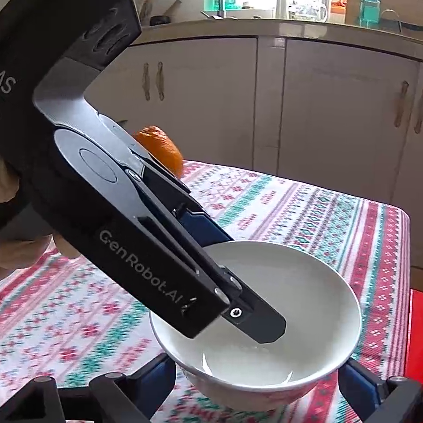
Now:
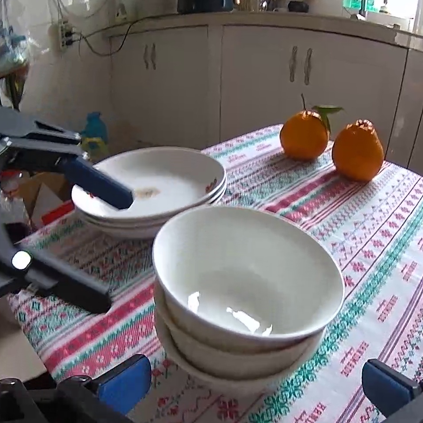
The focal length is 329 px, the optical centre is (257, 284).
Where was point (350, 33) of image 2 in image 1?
[199, 35]
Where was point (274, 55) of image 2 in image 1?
[128, 76]
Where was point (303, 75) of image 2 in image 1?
[157, 90]
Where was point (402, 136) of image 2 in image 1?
[266, 131]
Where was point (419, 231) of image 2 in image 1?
hidden
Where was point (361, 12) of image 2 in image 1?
[219, 13]
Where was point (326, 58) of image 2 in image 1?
[176, 68]
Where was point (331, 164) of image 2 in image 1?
hidden
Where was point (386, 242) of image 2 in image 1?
hidden
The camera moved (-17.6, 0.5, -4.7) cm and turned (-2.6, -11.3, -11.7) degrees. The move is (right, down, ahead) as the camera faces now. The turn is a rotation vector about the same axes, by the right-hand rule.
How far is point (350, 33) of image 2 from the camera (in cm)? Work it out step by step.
Match in image 1: (199, 35)
Lens distortion: too large to triangulate
Depth by eye ≈ 80.2 cm
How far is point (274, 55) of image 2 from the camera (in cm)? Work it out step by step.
Match in image 1: (128, 76)
Lens distortion: too large to triangulate
Depth by eye ≈ 101.3 cm
